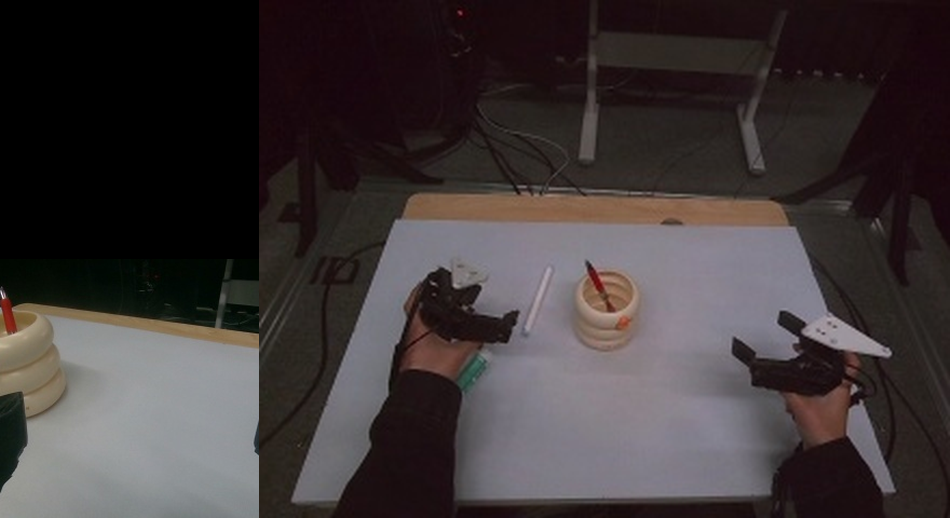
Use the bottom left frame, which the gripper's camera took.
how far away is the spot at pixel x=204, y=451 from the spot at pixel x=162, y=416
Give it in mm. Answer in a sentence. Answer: The straight-line distance between the spot at pixel x=162, y=416 and the spot at pixel x=204, y=451 is 59 mm.
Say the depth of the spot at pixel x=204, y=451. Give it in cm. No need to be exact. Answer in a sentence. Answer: The spot at pixel x=204, y=451 has a depth from the camera of 22 cm.
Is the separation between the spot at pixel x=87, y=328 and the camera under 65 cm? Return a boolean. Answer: true
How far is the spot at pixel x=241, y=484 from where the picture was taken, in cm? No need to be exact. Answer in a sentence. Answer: Along the camera's viewing axis, the spot at pixel x=241, y=484 is 20 cm out.
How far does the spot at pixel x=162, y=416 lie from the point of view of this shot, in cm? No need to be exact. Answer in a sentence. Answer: In camera coordinates, the spot at pixel x=162, y=416 has a depth of 26 cm.
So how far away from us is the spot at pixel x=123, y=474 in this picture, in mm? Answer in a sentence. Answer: Relative to the camera, the spot at pixel x=123, y=474 sits at a depth of 207 mm.
